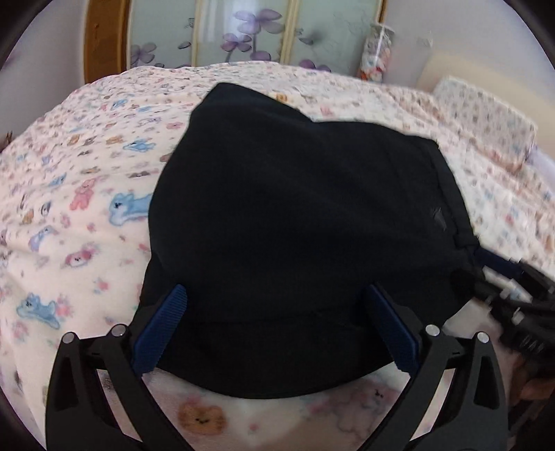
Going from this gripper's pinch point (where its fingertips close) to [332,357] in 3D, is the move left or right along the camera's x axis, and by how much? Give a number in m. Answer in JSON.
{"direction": "right", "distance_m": 0.027}

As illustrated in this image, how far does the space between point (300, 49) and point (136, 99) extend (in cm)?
181.7

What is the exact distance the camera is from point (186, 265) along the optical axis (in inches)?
3.95

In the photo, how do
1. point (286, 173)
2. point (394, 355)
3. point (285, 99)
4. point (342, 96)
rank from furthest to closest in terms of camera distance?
point (342, 96), point (285, 99), point (286, 173), point (394, 355)

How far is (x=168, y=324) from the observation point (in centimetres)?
7.8

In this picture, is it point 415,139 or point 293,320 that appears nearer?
point 293,320

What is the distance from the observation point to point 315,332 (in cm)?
9.3

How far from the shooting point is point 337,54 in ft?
4.885

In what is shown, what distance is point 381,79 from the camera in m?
1.422

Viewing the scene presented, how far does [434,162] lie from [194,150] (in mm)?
238

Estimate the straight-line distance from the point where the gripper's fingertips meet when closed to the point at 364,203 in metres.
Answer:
0.076

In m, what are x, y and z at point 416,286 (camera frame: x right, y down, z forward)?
(0.091, 0.039, 0.112)

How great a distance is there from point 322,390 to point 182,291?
85 mm

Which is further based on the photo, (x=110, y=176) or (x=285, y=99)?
(x=285, y=99)

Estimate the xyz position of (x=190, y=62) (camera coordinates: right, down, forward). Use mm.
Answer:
(-788, -1510, 1407)

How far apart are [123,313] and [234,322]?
69mm

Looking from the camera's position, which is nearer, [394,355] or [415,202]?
[394,355]

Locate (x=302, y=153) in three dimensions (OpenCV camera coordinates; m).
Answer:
(0.018, -0.049, 0.137)

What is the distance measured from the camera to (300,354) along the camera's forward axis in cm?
8.6

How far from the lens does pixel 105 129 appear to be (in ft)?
0.811

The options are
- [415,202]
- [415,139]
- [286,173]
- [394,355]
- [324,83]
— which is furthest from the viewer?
[324,83]

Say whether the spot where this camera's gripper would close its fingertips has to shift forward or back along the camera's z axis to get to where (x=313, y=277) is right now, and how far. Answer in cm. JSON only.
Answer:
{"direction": "back", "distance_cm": 2.8}

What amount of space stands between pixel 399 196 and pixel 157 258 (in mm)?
175

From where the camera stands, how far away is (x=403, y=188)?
0.153 metres

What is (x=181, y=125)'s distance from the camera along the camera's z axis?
258 mm

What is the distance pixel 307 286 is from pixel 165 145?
22.8 cm

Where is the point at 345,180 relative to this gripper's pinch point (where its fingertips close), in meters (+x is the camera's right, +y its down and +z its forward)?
(0.046, -0.066, 0.005)
